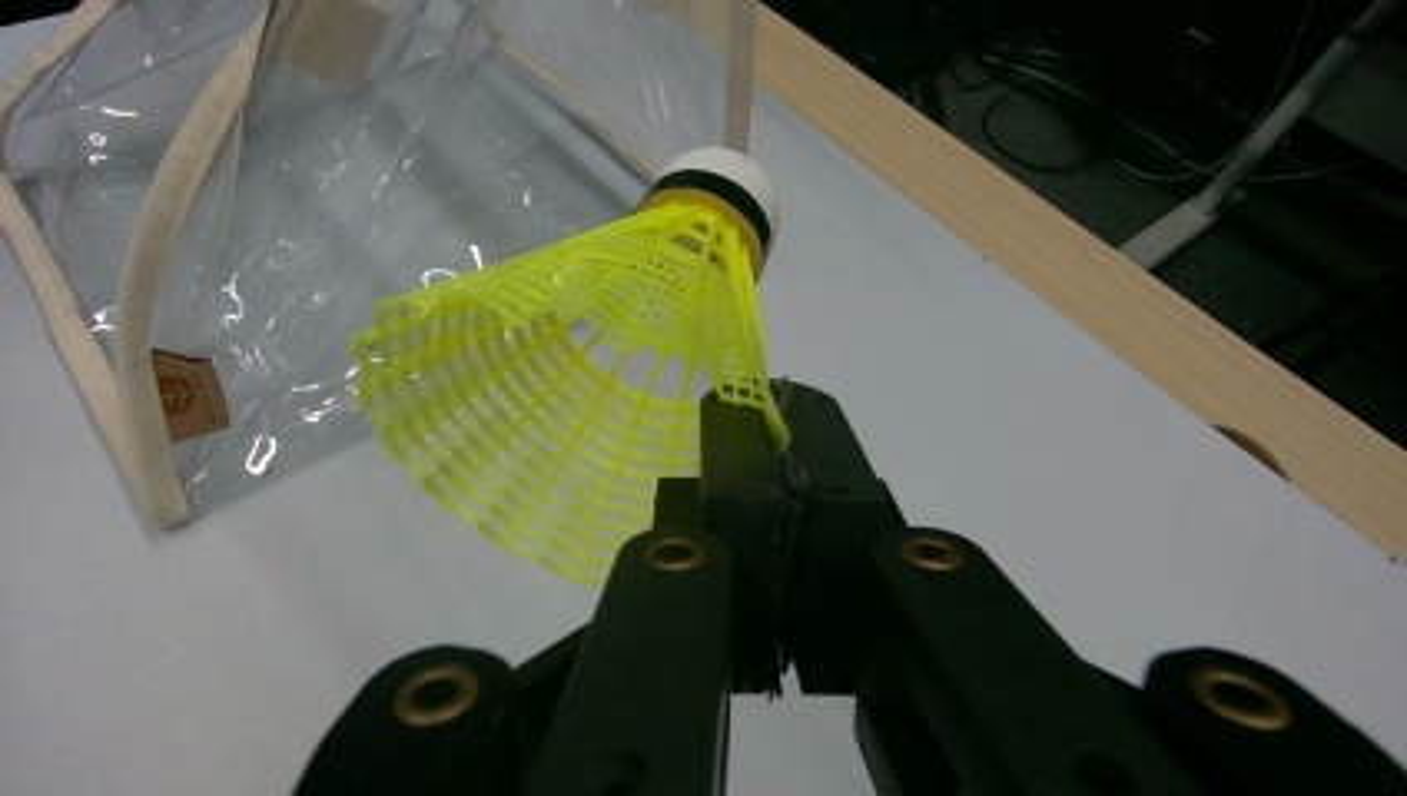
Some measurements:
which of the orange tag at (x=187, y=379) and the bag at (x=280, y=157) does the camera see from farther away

The bag

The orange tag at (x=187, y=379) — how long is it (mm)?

26mm

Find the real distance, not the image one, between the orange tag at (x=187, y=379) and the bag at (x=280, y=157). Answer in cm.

16.3cm

